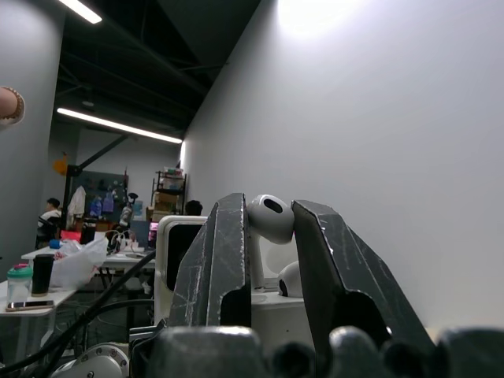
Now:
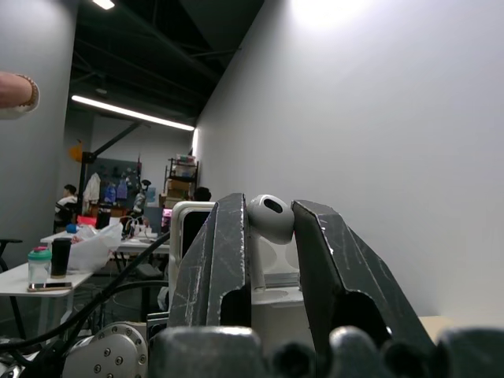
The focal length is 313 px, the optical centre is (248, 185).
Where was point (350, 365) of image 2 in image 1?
on the gripper
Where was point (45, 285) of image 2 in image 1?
[25, 304]
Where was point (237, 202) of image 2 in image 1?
on the gripper
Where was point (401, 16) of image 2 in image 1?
[383, 34]
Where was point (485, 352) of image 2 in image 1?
on the gripper
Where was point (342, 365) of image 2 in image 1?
on the gripper
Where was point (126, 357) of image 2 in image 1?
out of view
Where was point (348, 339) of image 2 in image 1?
on the gripper
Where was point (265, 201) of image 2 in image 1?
on the gripper
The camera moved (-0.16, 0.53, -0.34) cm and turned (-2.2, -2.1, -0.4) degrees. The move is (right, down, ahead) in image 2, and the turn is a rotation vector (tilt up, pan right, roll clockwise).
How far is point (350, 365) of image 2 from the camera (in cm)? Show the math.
Same point in image 1: it moves with the camera, so can't triangulate
Depth by eye ~ 4.6 cm
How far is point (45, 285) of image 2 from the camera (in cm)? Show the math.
Same point in image 1: (25, 304)
Lens distortion: small
With the camera's turn undone = (25, 304) rotated by (2.2, 2.1, 0.4) degrees = (44, 286)
Parallax in x = 44 - 45 = -1 px, too small to triangulate
Depth by eye ~ 150.7 cm
